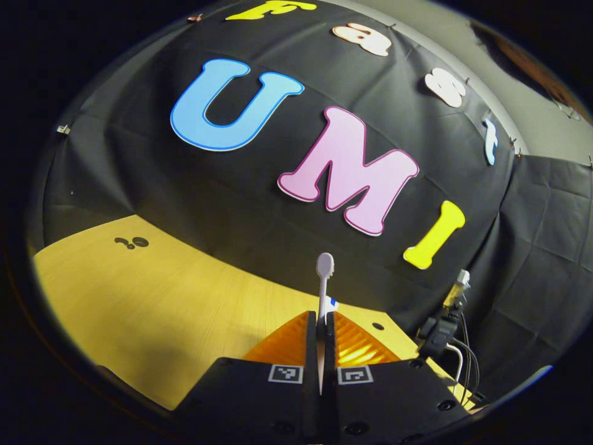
How far apart are the point at (236, 253) and the point at (325, 339) in real space, point to point?
A: 95 cm
B: 174 cm
C: 52 cm
D: 317 cm
Answer: C
What distance is the point at (344, 275) from the camera at?
A: 29 cm
B: 62 cm
C: 128 cm
Answer: B
Next: the point at (236, 253) or the point at (172, 166), which is closer to the camera?
A: the point at (236, 253)
B: the point at (172, 166)
Answer: B
In this picture, how far from the camera is the point at (380, 118)?
A: 205 cm
B: 45 cm
C: 96 cm
D: 437 cm
Answer: B
